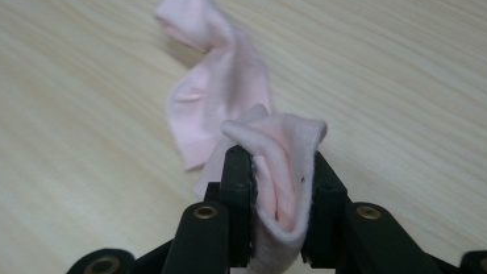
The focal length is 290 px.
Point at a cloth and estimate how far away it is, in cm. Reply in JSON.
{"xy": [221, 87], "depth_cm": 19.3}
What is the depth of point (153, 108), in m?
0.215
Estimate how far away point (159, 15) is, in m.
0.199
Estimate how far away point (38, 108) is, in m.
0.223
